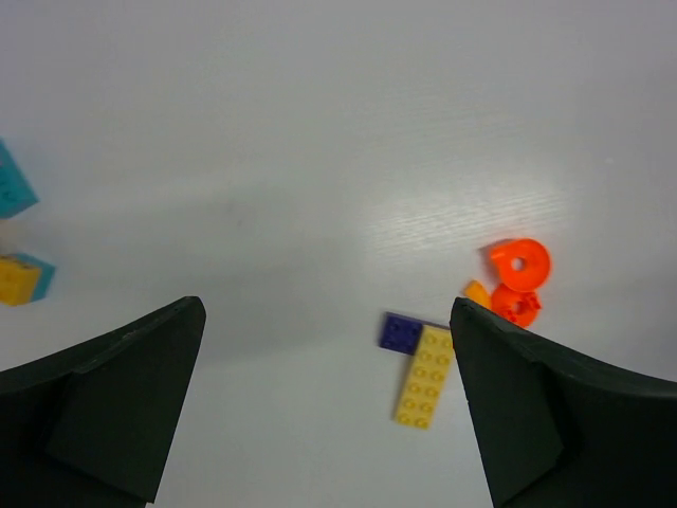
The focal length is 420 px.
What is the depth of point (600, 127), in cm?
36.5
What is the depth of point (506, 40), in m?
0.358
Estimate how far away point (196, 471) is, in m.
0.380
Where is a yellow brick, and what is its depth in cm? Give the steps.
Pixel: (434, 355)
Edge pixels: (410, 426), (442, 329)
Span in the image = √((442 - 410)² + (426 - 329)²) = 102 px
Real span ≈ 9.5 cm
Distance = focal length · real span / span in the image = 420 · 9.5 / 102 = 39.1 cm
